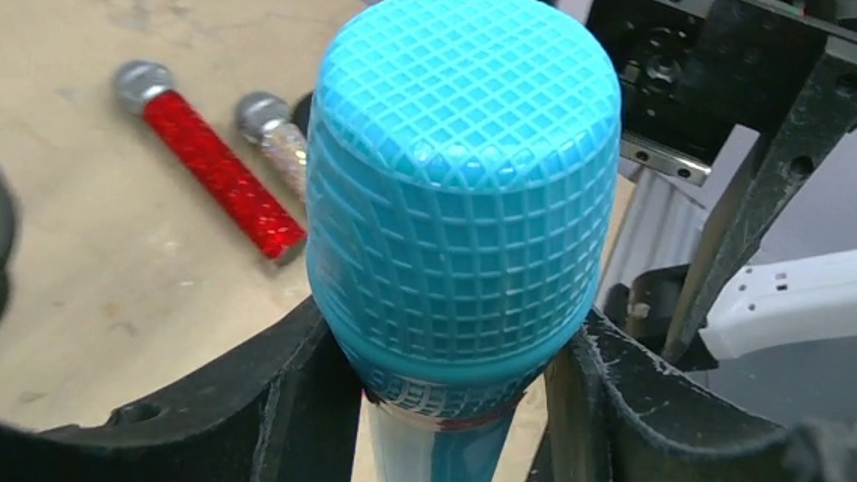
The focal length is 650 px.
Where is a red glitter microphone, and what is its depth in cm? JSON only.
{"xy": [211, 172], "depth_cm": 55.5}
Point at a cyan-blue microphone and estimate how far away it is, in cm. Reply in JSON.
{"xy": [463, 193], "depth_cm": 6.8}
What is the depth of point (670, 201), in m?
0.829
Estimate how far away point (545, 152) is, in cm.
6.9
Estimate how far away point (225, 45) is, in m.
0.683
